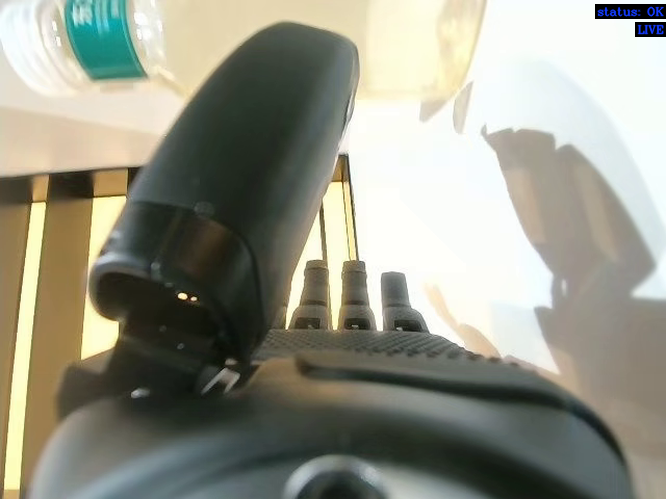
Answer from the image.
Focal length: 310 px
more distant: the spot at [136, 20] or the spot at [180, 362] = The spot at [136, 20]
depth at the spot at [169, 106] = 18.6 inches
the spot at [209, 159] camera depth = 2.3 inches
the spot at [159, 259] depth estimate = 2.0 inches
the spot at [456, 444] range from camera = 1.9 inches
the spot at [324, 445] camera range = 1.8 inches
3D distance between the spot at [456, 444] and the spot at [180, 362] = 1.9 inches
